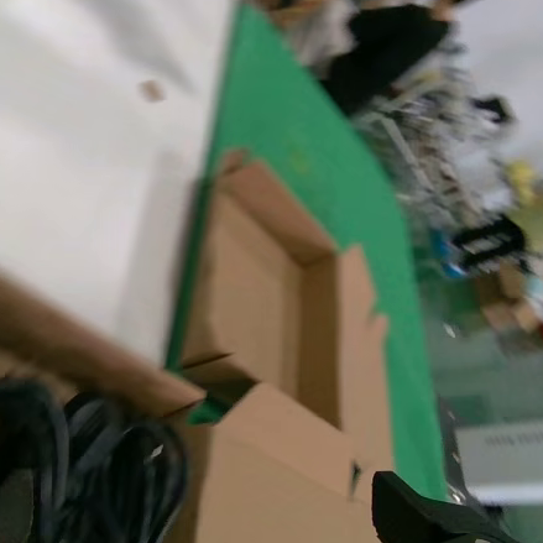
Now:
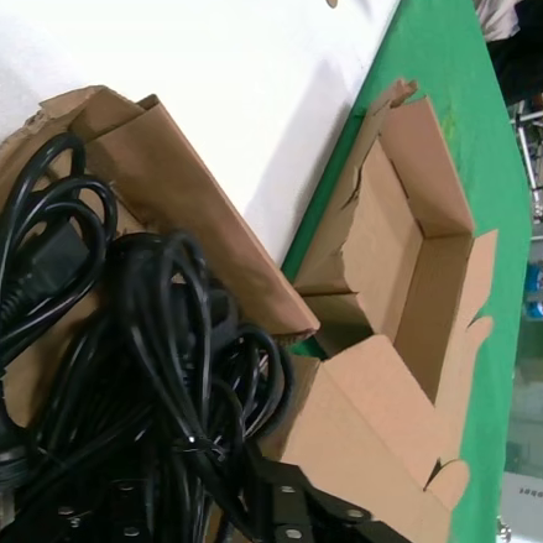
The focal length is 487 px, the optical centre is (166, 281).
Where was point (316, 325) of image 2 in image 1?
[202, 395]
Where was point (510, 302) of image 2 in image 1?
[403, 291]
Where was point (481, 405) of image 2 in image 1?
[401, 391]
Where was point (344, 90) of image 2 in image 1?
[189, 167]
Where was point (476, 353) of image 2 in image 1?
[383, 347]
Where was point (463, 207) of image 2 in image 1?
[320, 234]
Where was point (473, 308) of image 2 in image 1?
[361, 313]
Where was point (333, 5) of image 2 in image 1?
[159, 100]
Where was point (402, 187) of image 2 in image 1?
[266, 230]
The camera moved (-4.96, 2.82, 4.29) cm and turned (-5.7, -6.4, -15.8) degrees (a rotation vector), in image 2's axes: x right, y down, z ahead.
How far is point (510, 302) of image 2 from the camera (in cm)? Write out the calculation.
Same point in image 1: (403, 291)
Lens distortion: too large to triangulate
Estimated depth ≈ 78.8 cm
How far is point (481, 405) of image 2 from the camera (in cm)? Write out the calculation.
Same point in image 1: (401, 391)
Lens distortion: too large to triangulate
Estimated depth ≈ 65.8 cm
